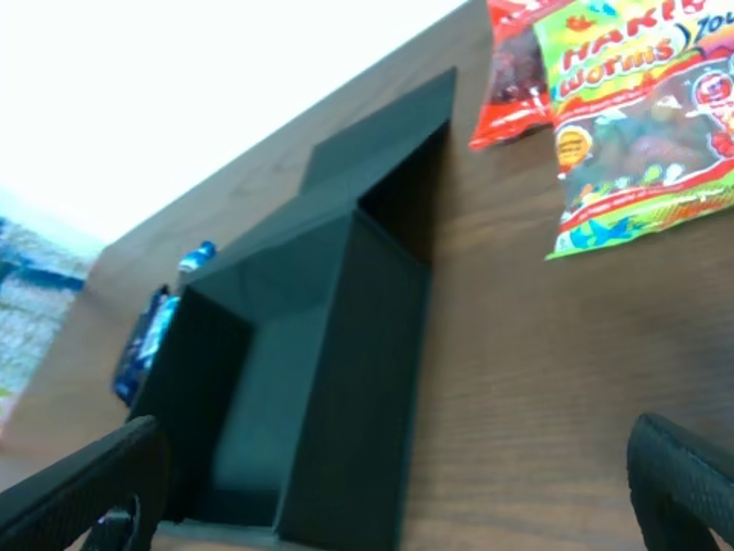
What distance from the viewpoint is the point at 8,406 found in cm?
89.6

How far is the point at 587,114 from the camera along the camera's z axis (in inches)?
11.24

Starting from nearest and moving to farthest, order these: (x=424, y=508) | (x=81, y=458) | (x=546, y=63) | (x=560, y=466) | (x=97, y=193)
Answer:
1. (x=81, y=458)
2. (x=560, y=466)
3. (x=424, y=508)
4. (x=546, y=63)
5. (x=97, y=193)

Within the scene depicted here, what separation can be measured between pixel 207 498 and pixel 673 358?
1.056 feet

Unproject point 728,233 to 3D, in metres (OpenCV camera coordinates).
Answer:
(0.169, -0.020, 0.222)

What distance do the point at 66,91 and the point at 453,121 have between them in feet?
2.09

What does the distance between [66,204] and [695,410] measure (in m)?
1.09

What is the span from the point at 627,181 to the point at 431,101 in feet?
0.85

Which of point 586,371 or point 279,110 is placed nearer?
point 586,371

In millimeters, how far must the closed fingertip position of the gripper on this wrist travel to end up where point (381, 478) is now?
182

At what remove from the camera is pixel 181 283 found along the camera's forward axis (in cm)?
40.7

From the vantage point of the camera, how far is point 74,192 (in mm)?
957

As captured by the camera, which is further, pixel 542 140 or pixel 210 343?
pixel 210 343

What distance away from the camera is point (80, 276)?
1035 mm

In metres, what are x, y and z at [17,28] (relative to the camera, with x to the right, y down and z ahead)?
(-0.472, -0.335, 0.686)

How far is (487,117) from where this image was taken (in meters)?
0.35

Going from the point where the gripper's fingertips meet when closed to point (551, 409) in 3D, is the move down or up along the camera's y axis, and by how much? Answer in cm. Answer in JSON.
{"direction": "down", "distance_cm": 3.1}

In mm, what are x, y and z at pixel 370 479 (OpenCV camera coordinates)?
(2, 105, 255)

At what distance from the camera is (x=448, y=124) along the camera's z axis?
42.8 centimetres

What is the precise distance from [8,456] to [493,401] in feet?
2.63

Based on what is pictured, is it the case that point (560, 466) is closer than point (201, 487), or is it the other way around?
point (560, 466)

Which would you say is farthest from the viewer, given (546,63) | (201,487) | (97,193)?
(97,193)

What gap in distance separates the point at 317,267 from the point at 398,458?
14.2cm

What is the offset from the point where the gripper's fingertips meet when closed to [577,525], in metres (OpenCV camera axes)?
(0.084, 0.071, 0.109)

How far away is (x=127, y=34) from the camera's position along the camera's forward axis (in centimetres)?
66.0

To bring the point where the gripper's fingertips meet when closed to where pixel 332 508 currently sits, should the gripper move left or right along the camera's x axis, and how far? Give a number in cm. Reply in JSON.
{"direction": "left", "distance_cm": 2.0}

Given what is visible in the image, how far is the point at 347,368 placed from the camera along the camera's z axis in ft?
0.86
